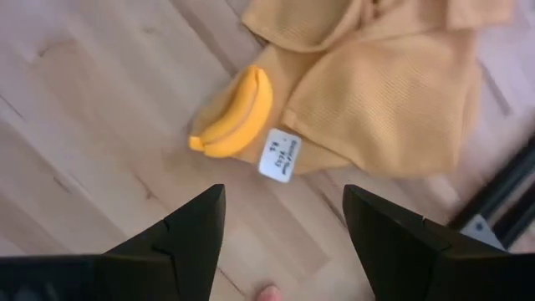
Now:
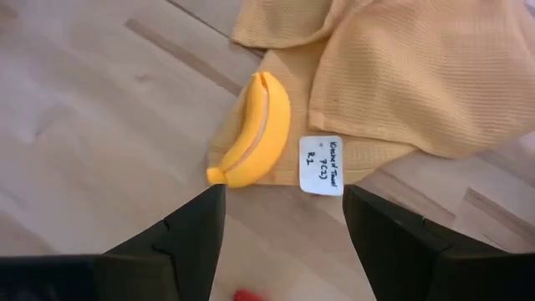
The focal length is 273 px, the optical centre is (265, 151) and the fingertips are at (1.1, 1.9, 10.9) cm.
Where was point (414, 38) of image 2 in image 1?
[388, 76]
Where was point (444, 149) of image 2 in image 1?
[371, 169]
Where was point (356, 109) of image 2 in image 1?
[321, 120]
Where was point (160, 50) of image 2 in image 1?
[171, 6]
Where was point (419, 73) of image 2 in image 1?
[378, 107]
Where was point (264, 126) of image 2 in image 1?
[247, 115]
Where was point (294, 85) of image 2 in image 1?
[281, 82]
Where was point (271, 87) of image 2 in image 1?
[261, 83]
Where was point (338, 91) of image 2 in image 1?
[313, 100]
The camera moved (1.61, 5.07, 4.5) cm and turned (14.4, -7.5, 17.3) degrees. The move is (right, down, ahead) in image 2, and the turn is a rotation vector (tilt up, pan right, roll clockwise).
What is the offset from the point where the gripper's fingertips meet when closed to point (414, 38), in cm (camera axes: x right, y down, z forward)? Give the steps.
Match in image 1: (388, 76)
Lens distortion: small
Without the rotation = (388, 76) rotated by (-14.4, 7.5, -17.3) degrees = (407, 105)
Shift in y = 105 - 38 = 67 px
Pixels from centre = 105 - 151 = -46 px
Depth = (focal length * move down - pixels from centre * move ahead) / shift = (273 * 5.07 - (-46) * 4.5) / 67 = (1384.11 - (-207)) / 67 = 1591.11 / 67 = 23.7 cm
Right of the camera = (x - centre x) * depth / focal length = (414 - 265) * 23.7 / 273 = 12.9 cm
Down from the camera = (y - centre y) * depth / focal length = (38 - 151) * 23.7 / 273 = -9.8 cm
From the fingertips = (right, down, depth) - fingertips = (12.9, -9.8, 23.7) - (1.1, 1.9, 10.9) = (11.8, -11.7, 12.8) cm
Is that point where the fingertips would close? no
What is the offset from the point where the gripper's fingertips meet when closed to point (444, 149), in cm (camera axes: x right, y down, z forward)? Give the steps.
Match in image 1: (371, 169)
Lens distortion: small
Without the rotation = (371, 169) rotated by (-14.4, 7.5, -17.3) degrees = (430, 201)
Shift in y = 201 - 149 = 52 px
Pixels from centre = 201 - 151 = 50 px
Depth = (focal length * move down - pixels from centre * move ahead) / shift = (273 * 5.07 - 50 * 4.5) / 52 = (1384.11 - 225) / 52 = 1159.11 / 52 = 22.3 cm
Right of the camera = (x - centre x) * depth / focal length = (444 - 265) * 22.3 / 273 = 14.6 cm
Down from the camera = (y - centre y) * depth / focal length = (149 - 151) * 22.3 / 273 = -0.2 cm
From the fingertips = (right, down, depth) - fingertips = (14.6, -0.2, 22.3) - (1.1, 1.9, 10.9) = (13.5, -2.1, 11.4) cm
Is that point where the fingertips would close? no
